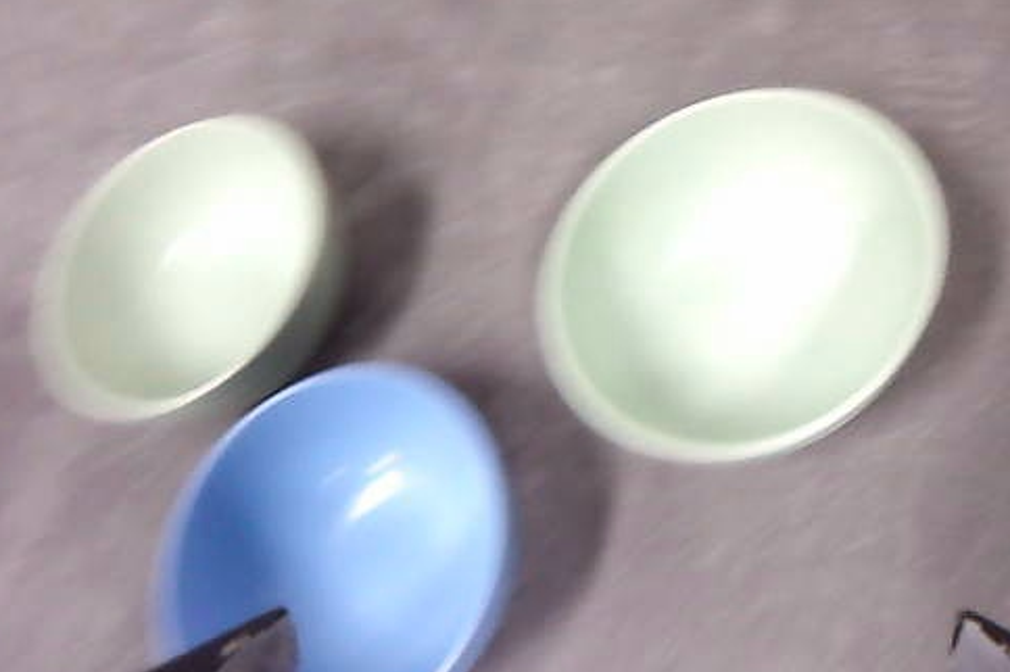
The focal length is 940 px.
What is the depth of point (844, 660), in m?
0.324
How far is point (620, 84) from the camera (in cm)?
42.7
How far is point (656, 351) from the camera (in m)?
0.369
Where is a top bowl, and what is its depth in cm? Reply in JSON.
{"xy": [743, 268], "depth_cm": 37.3}
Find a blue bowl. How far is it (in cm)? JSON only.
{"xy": [349, 508], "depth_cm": 39.5}
